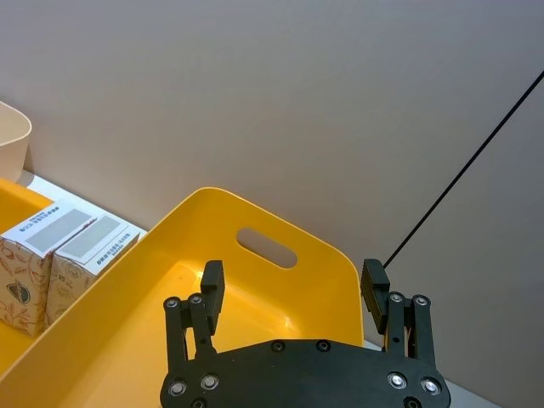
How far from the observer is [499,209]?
35.3 cm

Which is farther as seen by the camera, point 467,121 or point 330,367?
point 467,121

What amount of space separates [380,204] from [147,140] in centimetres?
28.1

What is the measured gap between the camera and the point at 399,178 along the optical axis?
36.0cm

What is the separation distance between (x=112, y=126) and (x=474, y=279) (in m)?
0.468

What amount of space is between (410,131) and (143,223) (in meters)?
0.351

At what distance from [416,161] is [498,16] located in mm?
139

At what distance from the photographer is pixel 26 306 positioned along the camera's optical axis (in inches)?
10.26

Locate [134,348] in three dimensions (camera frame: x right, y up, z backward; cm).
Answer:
(-13.1, -13.7, -31.4)

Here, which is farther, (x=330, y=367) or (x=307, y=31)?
(x=307, y=31)

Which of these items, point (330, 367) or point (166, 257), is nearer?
point (330, 367)

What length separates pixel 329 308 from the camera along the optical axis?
0.387m

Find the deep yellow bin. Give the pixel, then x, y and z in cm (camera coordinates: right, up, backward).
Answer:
[280, 256], at (0.9, -6.5, -41.7)

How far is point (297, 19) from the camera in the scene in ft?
1.022

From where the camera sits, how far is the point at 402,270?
1.338 feet

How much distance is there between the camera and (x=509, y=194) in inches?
13.54

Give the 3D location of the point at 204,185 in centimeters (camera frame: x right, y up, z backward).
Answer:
(-8.4, 2.2, -40.8)

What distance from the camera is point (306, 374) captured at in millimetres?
110
